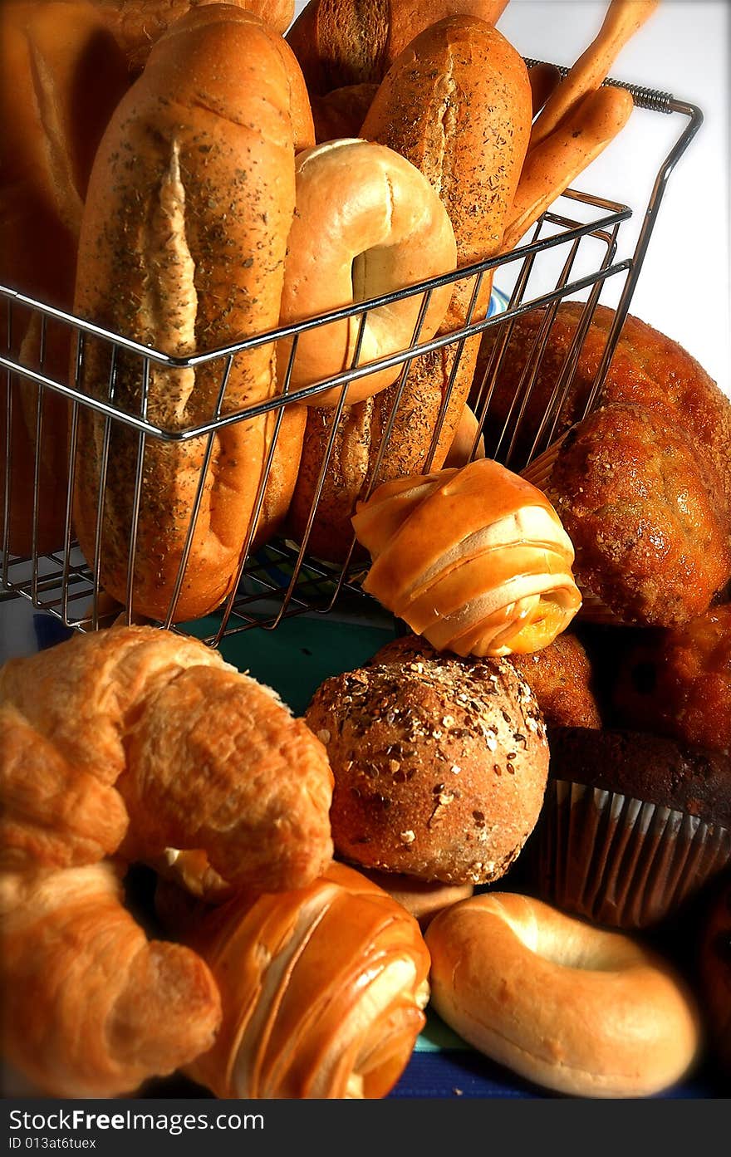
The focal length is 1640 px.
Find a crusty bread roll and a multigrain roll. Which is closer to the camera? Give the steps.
Crusty bread roll: at (475, 202), depth ~ 73.1 cm
Multigrain roll: at (186, 301), depth ~ 62.3 cm
Comparison: 62.3 < 73.1
Closer: multigrain roll
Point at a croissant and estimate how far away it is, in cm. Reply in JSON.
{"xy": [312, 991], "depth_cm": 54.6}
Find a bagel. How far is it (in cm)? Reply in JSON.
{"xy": [561, 998], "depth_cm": 59.9}
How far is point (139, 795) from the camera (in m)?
0.559
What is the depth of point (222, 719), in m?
0.561
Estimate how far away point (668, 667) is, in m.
0.762
